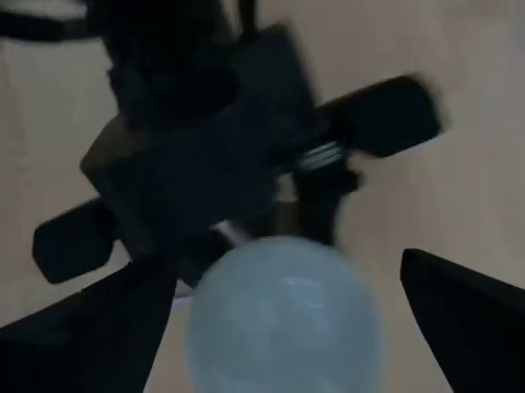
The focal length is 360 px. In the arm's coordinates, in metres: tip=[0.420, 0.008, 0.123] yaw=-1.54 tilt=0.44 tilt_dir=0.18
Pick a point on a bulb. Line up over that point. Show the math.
Bulb: pixel (281, 338)
Spot straight below the gripper: (286, 240)
Gap right in the image ≈ -0.004 m
Gap up in the image ≈ -0.025 m
Image right, in the arm's axes = (cos(yaw), sin(yaw)) = (cos(-1.54), sin(-1.54)) = (0.031, -1.000)
Image up, in the arm's axes = (-sin(yaw), cos(yaw)) = (1.000, 0.031)
Move = gap right * image right + gap up * image up = -0.004 * (0.031, -1.000) + (-0.025) * (1.000, 0.031) = (-0.025, 0.003) m
Target = tip + move = (0.420, 0.008) + (-0.025, 0.003) = (0.395, 0.011) m
Distance to move = sqrt((-0.025)^2 + 0.003^2) = 0.025 m
Already lined up (within 0.02 m)? 0.025 >= 0.02, so no
